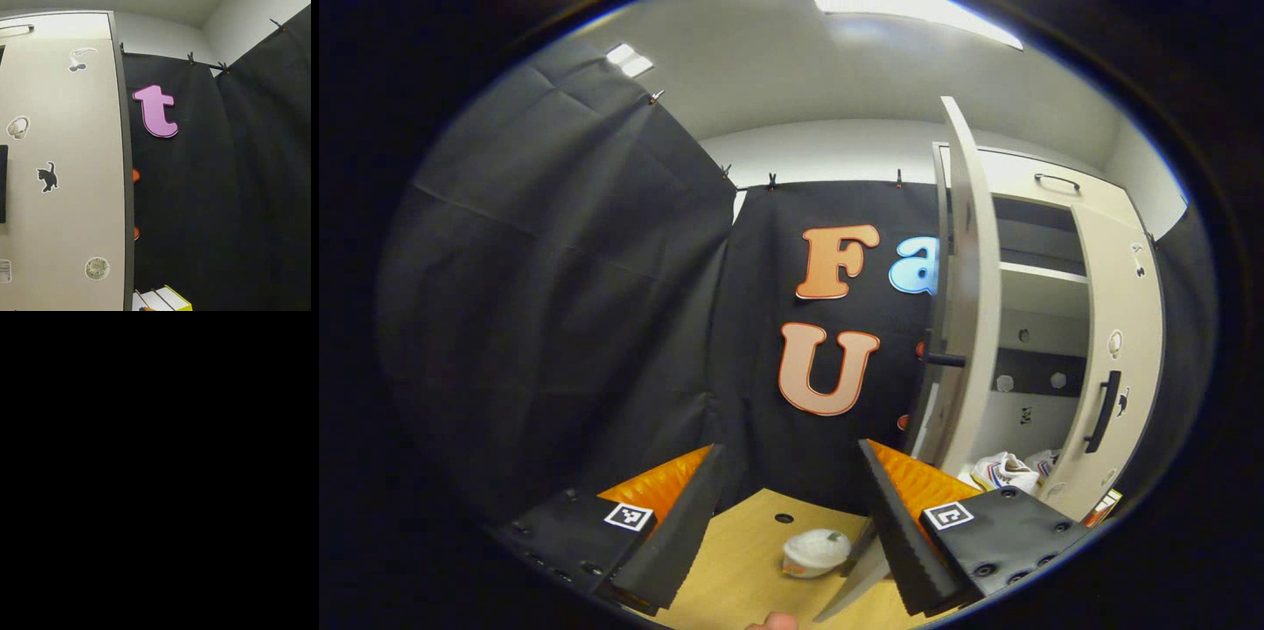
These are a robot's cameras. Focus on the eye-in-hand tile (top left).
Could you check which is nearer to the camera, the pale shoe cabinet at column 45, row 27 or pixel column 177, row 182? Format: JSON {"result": "pale shoe cabinet at column 45, row 27"}
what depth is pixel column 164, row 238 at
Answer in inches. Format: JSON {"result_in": 33.9}
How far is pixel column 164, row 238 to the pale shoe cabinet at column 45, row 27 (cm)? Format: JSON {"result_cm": 86.6}
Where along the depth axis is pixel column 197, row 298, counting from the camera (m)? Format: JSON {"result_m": 0.794}
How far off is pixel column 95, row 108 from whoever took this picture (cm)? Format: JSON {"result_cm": 45.0}
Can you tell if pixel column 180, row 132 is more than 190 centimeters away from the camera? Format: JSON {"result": false}
